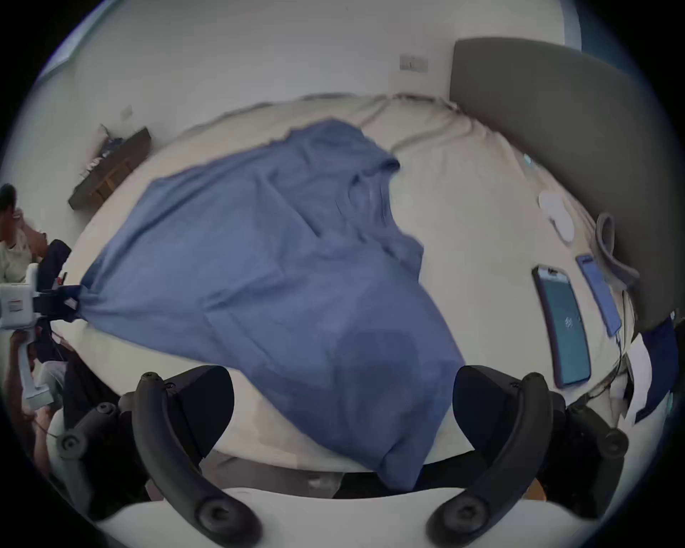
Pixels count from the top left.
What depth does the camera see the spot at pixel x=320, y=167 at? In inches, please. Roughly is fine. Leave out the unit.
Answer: 12
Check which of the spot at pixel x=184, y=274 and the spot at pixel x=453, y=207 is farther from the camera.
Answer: spot at pixel x=453, y=207
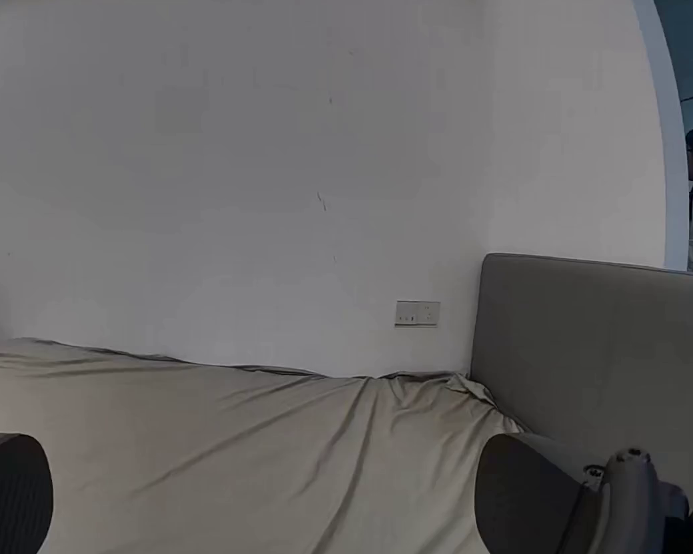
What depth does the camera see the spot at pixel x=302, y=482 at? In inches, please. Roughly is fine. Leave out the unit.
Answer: 29
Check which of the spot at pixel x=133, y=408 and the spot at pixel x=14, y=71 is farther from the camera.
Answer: spot at pixel x=14, y=71
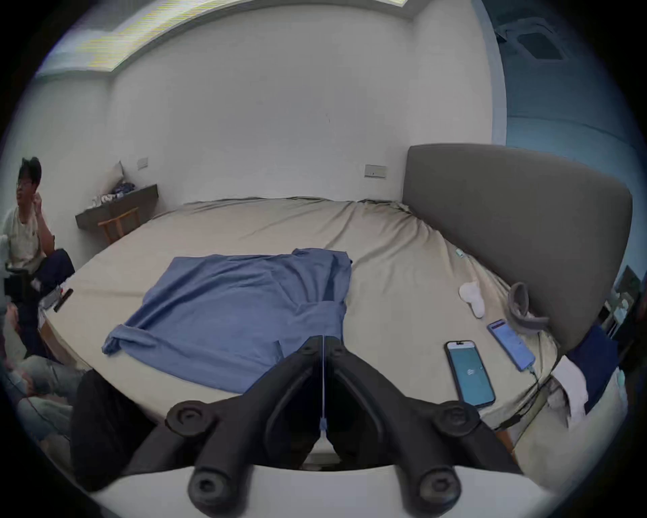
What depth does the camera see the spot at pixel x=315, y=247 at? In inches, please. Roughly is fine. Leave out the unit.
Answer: 28
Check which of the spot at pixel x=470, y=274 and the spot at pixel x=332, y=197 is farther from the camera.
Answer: spot at pixel x=332, y=197
